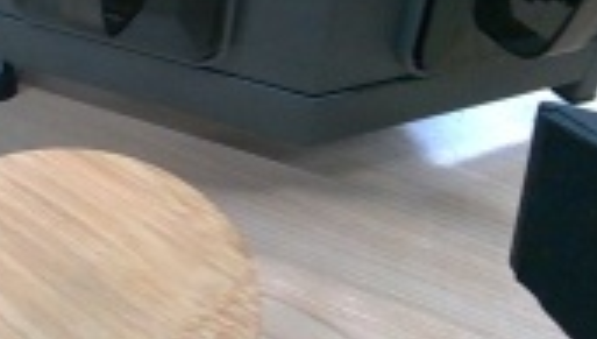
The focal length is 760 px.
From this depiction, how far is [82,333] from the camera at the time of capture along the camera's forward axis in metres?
0.117

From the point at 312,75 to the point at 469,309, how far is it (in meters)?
0.085

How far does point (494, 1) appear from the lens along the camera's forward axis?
25.1cm

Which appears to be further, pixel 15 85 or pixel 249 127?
pixel 15 85

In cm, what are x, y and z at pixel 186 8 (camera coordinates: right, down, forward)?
(-3.5, -5.1, 23.7)

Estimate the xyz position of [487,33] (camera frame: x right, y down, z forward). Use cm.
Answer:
(5.9, -4.4, 25.9)

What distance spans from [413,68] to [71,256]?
0.157m

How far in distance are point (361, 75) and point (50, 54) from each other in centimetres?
11.1

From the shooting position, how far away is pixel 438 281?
0.847ft

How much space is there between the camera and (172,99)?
0.264 m

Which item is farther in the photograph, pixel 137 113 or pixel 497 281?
pixel 137 113

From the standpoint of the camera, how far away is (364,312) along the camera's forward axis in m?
0.244

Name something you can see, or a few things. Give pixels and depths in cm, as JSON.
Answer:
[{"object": "jar", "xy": [57, 326], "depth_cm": 11.7}]

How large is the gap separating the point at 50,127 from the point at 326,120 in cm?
10.4

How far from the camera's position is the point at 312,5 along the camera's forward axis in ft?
0.756

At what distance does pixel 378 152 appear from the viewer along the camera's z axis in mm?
301

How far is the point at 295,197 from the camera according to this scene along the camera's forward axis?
0.275 meters
